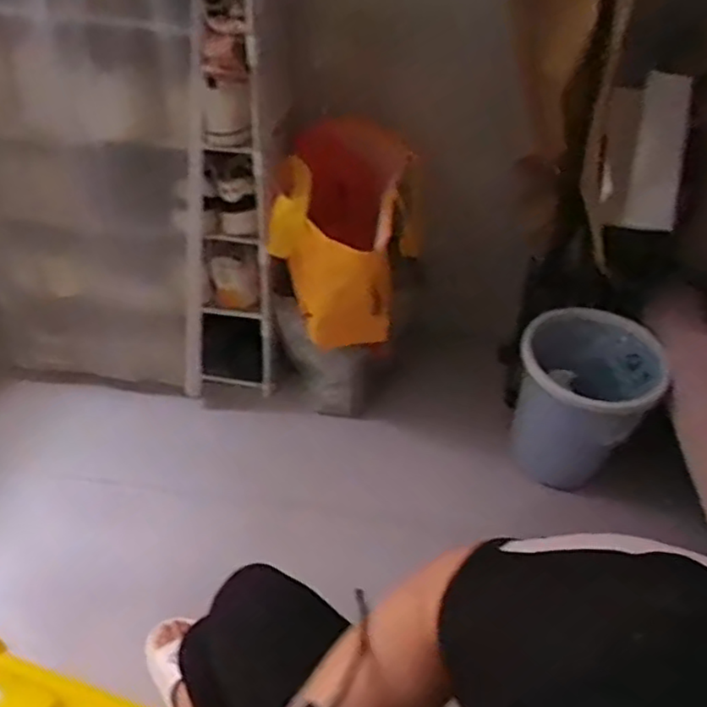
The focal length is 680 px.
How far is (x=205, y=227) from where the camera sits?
1.152m

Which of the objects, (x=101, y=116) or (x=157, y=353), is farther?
(x=157, y=353)

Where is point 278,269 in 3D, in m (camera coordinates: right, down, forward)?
(-0.128, -0.144, 1.167)

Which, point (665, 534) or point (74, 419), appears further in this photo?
point (74, 419)

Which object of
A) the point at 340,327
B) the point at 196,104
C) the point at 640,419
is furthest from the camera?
the point at 340,327

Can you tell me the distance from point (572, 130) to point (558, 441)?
1.806 feet

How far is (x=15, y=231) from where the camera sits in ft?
3.796

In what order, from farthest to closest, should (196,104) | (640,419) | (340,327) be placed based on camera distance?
1. (340,327)
2. (640,419)
3. (196,104)

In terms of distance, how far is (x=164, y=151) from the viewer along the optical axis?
103.4cm

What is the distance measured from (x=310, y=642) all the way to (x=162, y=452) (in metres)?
0.780

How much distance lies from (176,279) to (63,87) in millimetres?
340

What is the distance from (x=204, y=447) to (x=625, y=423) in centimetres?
77.5

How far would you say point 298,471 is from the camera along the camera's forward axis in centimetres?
134.9

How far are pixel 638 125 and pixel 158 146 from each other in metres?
0.738

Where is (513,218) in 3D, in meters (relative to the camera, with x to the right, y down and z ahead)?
(0.308, -0.259, 1.309)

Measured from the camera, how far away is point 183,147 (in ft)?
3.346

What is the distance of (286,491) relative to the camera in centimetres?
135.1

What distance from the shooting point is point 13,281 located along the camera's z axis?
121.5 centimetres

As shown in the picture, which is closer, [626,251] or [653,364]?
[626,251]

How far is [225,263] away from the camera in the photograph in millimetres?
1233

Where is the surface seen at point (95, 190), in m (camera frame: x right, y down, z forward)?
(-0.416, -0.263, 1.099)

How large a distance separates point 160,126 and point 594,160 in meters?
0.645

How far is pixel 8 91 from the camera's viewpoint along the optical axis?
1.010 m
